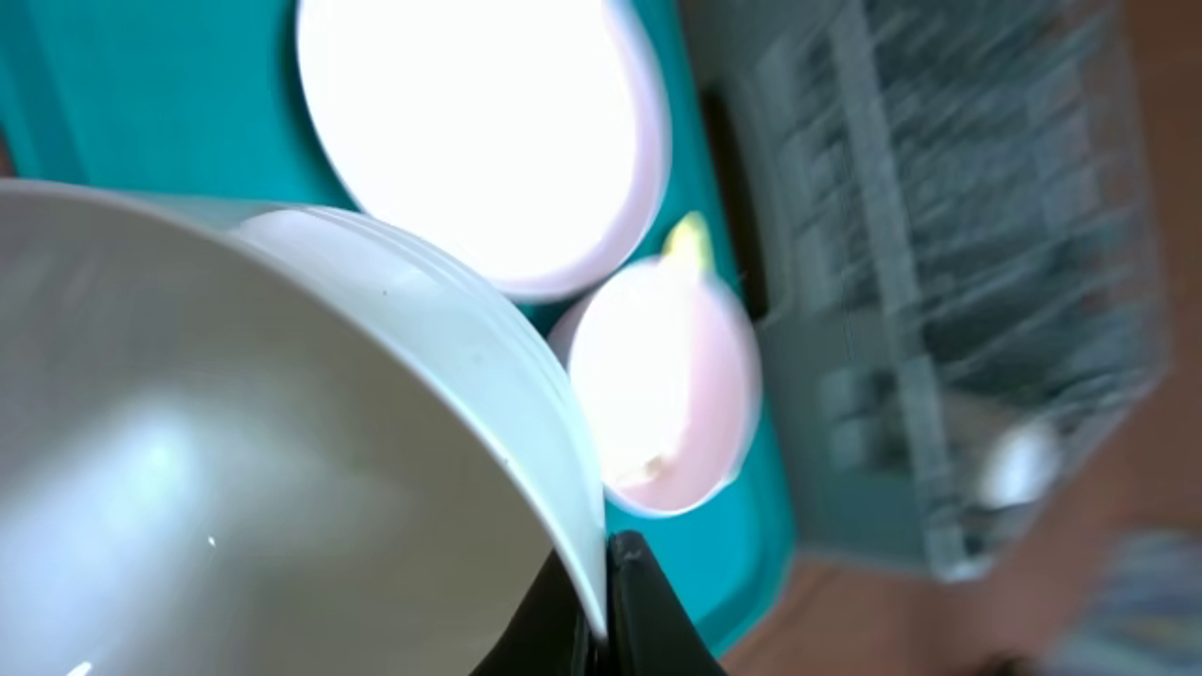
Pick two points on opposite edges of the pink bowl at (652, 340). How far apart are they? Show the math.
True size ≈ 12.1 cm
Edges: (625, 270), (711, 494)
Apparent size = √((711 − 625)² + (494 − 270)²) = 240 px
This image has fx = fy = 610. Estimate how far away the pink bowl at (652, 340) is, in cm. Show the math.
Depth = focal length × true size ÷ apparent size = 610 × 12.1 ÷ 240 = 30.8 cm
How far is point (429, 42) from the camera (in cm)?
26.9
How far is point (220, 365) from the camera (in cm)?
11.7
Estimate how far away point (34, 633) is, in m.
0.11
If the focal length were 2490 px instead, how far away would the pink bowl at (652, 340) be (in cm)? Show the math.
Depth = focal length × true size ÷ apparent size = 2490 × 12.1 ÷ 240 = 125.5 cm
